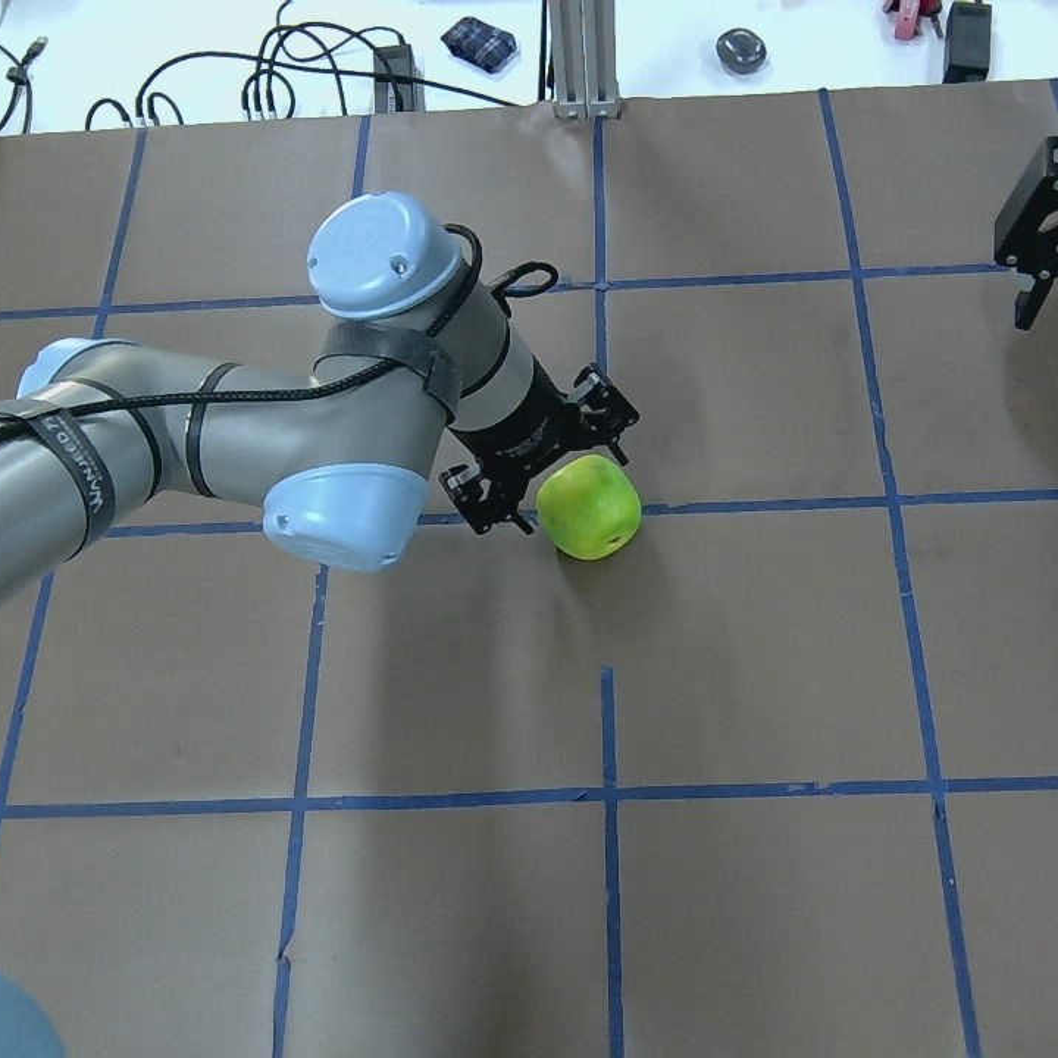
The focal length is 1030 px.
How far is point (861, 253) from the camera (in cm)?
98.6
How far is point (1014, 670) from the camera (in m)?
0.806
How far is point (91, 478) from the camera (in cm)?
47.2
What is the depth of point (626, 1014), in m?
0.718
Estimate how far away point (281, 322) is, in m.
0.991
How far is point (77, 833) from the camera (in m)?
0.797
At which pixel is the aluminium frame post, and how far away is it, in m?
(582, 34), 0.974 m
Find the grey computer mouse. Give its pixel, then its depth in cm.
(741, 50), 118.9 cm
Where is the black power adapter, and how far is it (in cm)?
(969, 25), 117.4 cm
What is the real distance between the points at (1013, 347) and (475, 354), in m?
0.572
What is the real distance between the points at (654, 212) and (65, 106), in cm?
74.8
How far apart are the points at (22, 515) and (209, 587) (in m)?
0.451
